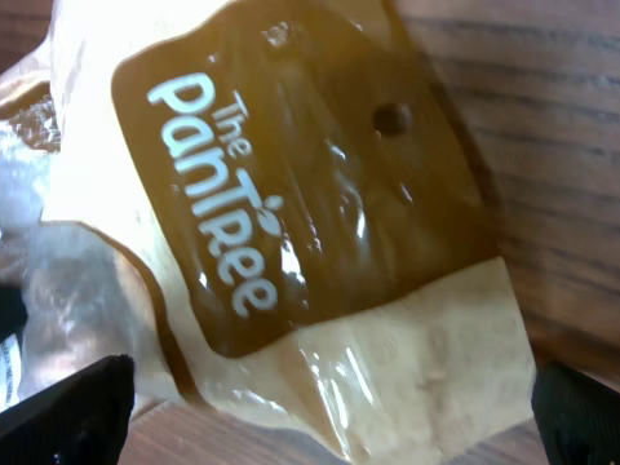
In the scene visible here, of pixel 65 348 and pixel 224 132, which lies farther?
pixel 65 348

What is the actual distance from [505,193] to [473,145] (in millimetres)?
13

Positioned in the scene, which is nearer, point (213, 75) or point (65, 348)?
point (213, 75)

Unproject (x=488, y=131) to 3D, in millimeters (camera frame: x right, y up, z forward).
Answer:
(41, 23, 93)

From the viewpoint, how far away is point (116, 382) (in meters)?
0.093

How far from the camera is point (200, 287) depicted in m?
0.096

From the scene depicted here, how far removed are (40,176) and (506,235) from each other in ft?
0.436

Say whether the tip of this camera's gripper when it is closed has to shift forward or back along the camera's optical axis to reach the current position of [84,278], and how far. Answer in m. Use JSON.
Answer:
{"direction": "forward", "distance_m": 0.018}

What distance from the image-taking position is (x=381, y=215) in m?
0.088

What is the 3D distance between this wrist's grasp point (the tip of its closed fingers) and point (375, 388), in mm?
9

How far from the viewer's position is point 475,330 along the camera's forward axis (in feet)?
0.300

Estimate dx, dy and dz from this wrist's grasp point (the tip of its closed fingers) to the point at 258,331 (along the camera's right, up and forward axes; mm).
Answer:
(-17, 12, 0)

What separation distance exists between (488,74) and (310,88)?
0.040m

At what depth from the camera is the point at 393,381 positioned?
9.1 cm

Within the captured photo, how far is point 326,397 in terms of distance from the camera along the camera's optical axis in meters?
0.094

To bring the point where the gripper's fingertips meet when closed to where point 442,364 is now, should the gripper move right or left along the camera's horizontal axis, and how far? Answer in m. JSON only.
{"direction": "right", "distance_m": 0.024}

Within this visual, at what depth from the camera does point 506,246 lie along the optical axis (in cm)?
9.8

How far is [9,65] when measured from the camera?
146 millimetres

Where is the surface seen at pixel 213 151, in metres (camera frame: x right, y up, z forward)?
(-0.021, 0.018, 0.092)

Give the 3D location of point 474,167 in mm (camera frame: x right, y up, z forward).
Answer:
(39, 15, 96)

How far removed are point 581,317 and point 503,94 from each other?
0.181 ft

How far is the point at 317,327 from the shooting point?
92 millimetres

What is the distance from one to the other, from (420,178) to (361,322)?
0.033m

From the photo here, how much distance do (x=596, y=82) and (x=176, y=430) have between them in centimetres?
16.9

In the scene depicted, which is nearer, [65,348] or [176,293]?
[176,293]
